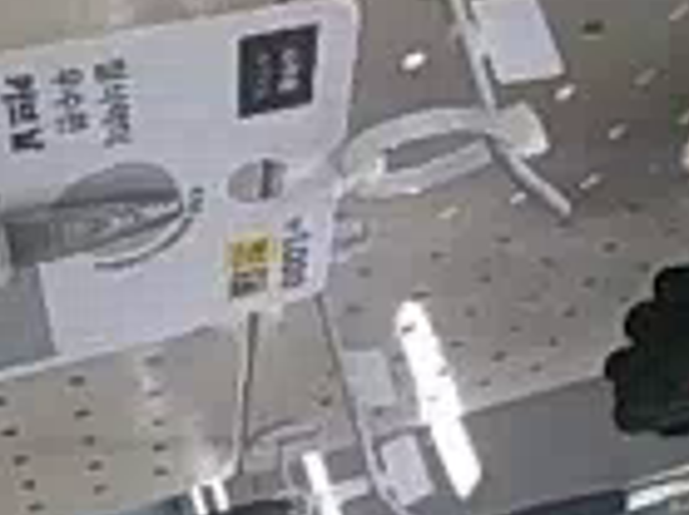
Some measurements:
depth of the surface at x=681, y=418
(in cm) roughly 39 cm
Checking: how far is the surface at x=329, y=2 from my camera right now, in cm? roughly 15 cm
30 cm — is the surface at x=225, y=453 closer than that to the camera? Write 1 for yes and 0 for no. 0
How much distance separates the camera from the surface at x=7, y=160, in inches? roughly 6 in
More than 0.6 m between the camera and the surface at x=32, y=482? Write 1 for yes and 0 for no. 0
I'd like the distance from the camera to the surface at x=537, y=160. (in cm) roughly 38 cm
